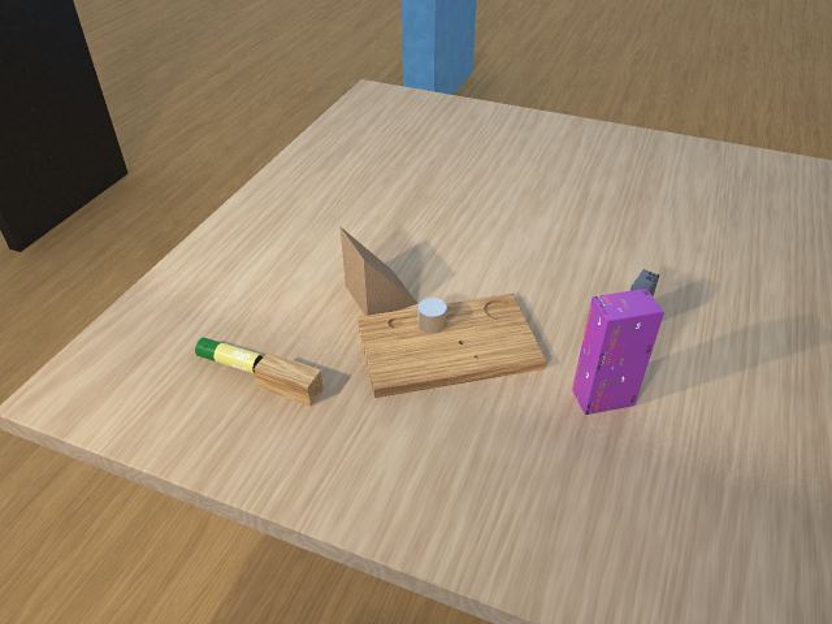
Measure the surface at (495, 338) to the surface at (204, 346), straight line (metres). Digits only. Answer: 0.305
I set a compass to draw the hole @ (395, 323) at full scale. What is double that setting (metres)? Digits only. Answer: 0.017
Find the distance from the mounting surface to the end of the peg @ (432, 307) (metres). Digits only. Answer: 0.025
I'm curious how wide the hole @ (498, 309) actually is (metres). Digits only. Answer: 0.032
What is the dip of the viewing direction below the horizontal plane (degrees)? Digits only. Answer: 42
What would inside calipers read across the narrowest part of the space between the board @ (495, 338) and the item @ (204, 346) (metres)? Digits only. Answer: 0.104
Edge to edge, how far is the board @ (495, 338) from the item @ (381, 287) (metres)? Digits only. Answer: 0.005
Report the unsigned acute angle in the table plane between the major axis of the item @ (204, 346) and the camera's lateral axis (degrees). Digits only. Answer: 22
